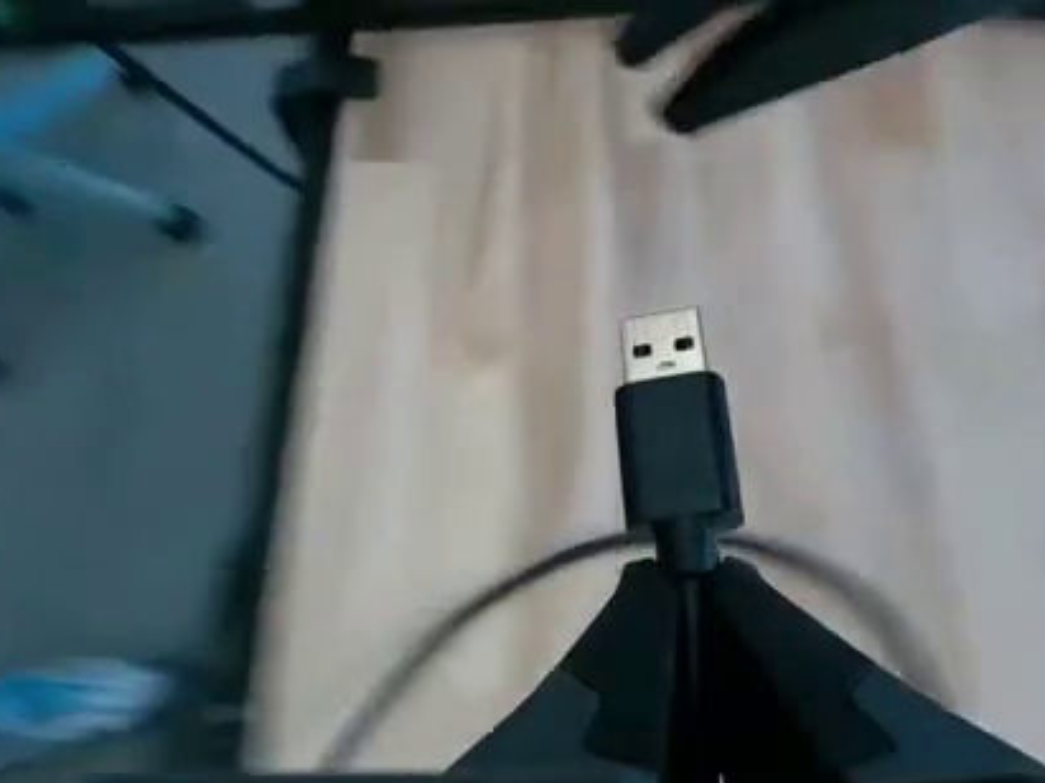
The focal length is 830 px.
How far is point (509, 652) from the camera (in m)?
0.327
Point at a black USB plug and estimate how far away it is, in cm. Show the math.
Position in the image: (675, 433)
Endpoints: (619, 452), (730, 437)
Span in the image = sqrt((730 - 619)^2 + (452 - 437)^2) = 112 px
Real span ≈ 1.5 cm
Distance = focal length * real span / span in the image = 830 * 1.5 / 112 = 11.1 cm
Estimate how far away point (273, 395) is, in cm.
37.9
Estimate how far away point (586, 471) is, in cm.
35.6
